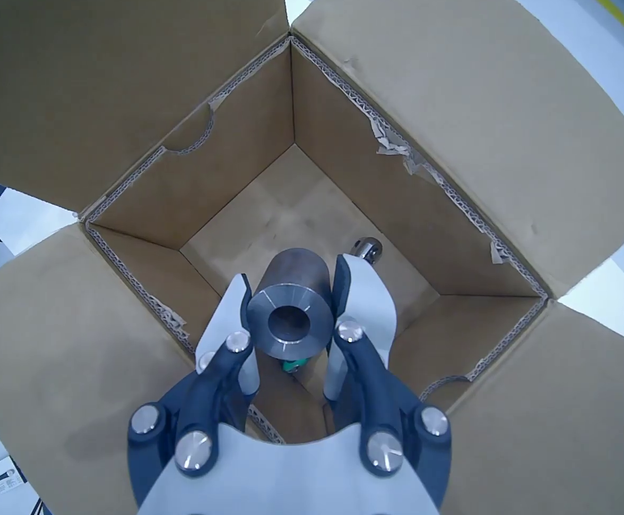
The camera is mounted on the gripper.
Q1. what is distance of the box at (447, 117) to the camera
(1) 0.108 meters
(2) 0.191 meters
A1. 2

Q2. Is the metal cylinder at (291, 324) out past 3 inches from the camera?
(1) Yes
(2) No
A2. 1

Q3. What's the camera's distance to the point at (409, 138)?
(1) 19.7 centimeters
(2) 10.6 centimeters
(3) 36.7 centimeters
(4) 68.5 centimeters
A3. 1

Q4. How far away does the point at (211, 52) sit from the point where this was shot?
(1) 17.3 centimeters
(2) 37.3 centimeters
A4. 1

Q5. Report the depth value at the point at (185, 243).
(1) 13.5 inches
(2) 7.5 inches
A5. 1

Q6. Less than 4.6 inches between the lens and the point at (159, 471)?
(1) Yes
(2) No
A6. 1

